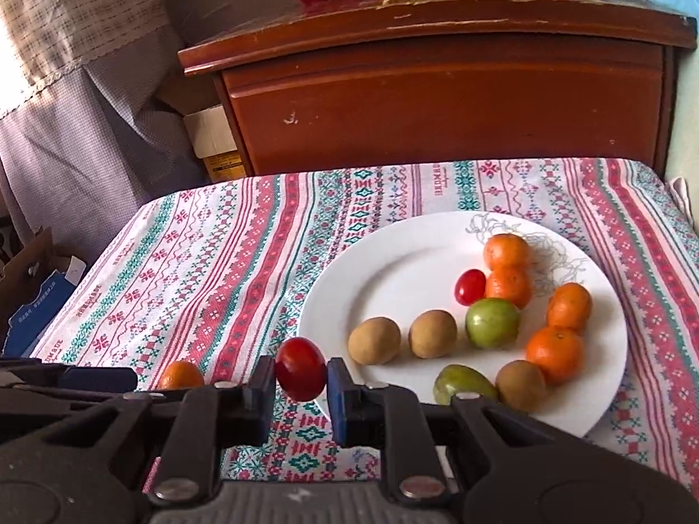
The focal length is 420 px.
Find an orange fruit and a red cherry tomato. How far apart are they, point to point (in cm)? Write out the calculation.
Orange fruit: at (554, 348), depth ≈ 18.2 cm
Red cherry tomato: at (299, 360), depth ≈ 14.2 cm
Difference across the image ≈ 13.1 cm
Depth difference = 18.2 − 14.2 = 4.0 cm
Straight-line distance = √(difference across the image² + depth difference²) = √(13.1² + 4.0²) = 13.7 cm
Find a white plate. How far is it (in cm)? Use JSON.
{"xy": [402, 269], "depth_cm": 29.0}
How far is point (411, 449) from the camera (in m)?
0.069
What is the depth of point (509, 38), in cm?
27.6
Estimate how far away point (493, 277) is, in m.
0.234
